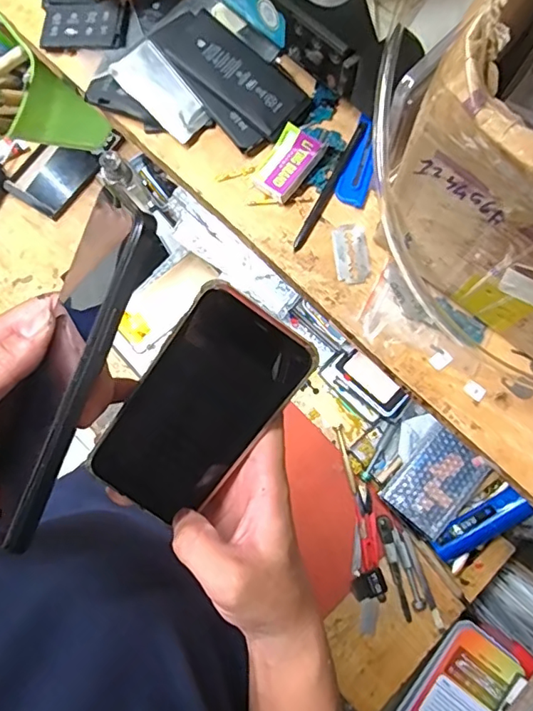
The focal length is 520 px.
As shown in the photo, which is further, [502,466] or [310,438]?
[310,438]

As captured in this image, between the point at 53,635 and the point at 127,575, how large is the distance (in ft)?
0.23

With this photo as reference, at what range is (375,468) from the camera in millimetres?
696

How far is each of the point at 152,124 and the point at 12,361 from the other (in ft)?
0.72

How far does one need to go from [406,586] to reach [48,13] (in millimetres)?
700

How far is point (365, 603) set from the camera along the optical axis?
666mm

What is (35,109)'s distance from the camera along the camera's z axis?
440 mm

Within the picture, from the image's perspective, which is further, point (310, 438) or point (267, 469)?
point (310, 438)

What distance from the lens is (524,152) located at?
191 millimetres

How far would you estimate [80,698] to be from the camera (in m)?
0.25

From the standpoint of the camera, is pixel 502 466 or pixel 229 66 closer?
pixel 502 466

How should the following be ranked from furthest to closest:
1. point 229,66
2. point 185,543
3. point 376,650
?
point 376,650 → point 229,66 → point 185,543

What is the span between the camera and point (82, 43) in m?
0.38

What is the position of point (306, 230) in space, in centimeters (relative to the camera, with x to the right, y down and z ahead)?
(2.7, -8.5, 35.6)

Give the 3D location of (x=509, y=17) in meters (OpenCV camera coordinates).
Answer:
(0.118, -0.164, 0.254)

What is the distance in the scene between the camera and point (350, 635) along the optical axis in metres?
0.66

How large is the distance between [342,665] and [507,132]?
653 mm

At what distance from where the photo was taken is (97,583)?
0.32 meters

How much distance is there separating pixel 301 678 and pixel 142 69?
40.8 centimetres

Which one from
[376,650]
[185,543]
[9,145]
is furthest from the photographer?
[9,145]

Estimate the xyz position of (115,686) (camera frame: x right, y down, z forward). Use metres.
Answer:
(-0.075, 0.164, 0.260)

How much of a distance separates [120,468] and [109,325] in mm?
155

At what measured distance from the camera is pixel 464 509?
66.2cm
